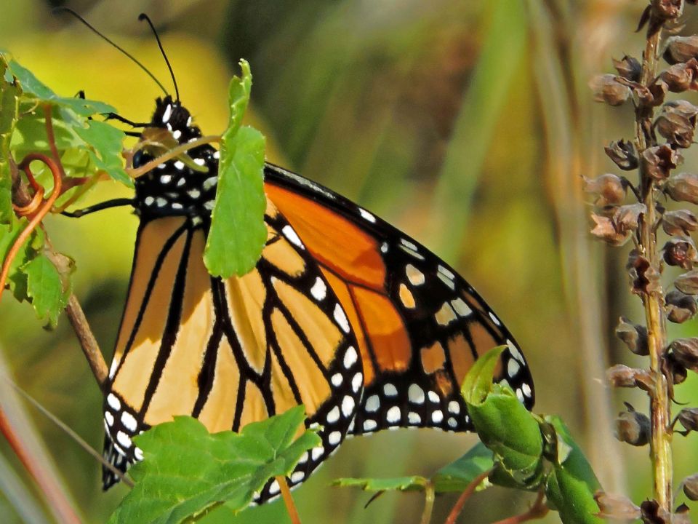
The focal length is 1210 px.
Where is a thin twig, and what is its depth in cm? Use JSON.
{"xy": [654, 296], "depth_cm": 14.5}
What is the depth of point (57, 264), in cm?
16.5
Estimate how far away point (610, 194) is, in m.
0.15
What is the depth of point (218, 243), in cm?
16.2
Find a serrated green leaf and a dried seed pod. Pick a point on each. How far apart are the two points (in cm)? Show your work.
Serrated green leaf: at (238, 191), depth ≈ 16.1 cm
Dried seed pod: at (609, 89), depth ≈ 14.9 cm
Gap in the image plane ≈ 4.8 cm
Depth gap = 16.1 − 14.9 = 1.2 cm
Total distance = √(gap in the image plane² + depth gap²) = √(4.8² + 1.2²) = 4.9 cm
